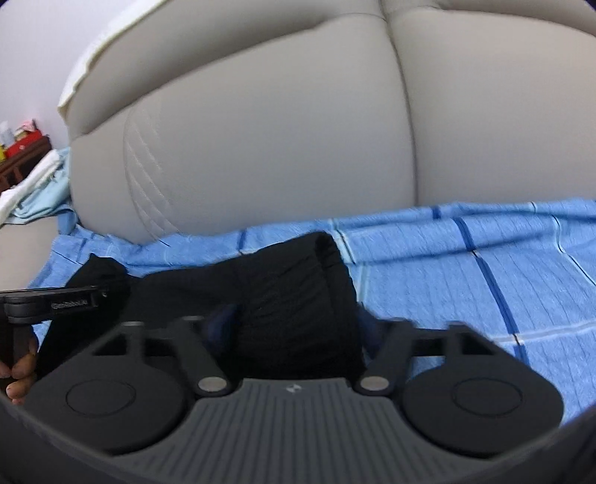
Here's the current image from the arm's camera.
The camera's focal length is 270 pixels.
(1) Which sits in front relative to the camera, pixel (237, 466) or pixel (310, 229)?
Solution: Pixel (237, 466).
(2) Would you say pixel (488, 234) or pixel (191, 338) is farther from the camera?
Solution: Farther: pixel (488, 234)
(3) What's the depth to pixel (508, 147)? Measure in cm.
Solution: That's 19.7 cm.
